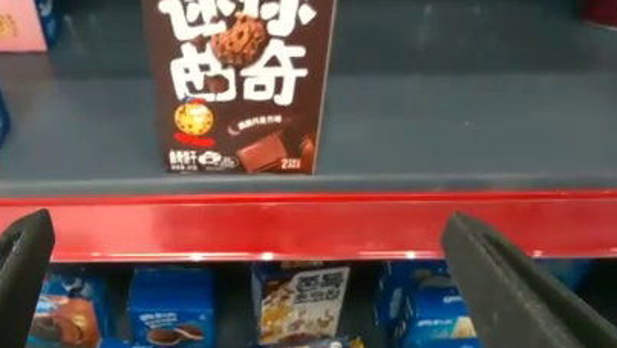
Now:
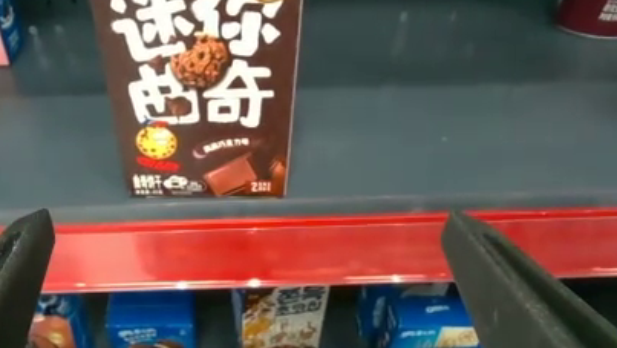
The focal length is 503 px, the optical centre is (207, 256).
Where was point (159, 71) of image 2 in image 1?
[200, 49]
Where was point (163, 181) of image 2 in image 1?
[197, 157]
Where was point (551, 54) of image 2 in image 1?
[574, 46]
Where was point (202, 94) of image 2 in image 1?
[240, 72]
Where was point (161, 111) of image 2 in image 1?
[200, 88]
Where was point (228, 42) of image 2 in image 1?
[267, 22]
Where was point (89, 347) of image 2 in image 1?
[111, 329]
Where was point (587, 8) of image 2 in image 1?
[611, 1]
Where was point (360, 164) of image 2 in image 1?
[384, 147]
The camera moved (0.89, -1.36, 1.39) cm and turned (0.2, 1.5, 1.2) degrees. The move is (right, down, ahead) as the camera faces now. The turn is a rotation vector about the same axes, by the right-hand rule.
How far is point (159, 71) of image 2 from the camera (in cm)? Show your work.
In image 1: (200, 49)
Lens distortion: small
Without the rotation = (200, 49) rotated by (-0.2, -1.5, -1.2) degrees = (183, 51)
Shift in x = 183 - 159 = 24 px
Pixels from centre = 183 - 207 = -24 px
Depth = (focal length * move right - pixels from centre * move ahead) / shift = (503 * 0.89 - (-24) * 1.39) / 24 = (447.67 - (-33.36)) / 24 = 481.03 / 24 = 20.0 cm
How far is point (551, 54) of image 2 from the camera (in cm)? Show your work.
In image 1: (574, 46)
Lens distortion: small
Without the rotation = (574, 46) rotated by (-0.2, -1.5, -1.2) degrees = (549, 45)
Shift in y = 45 - 54 = -9 px, too small to triangulate
Depth by eye ~ 36.9 cm
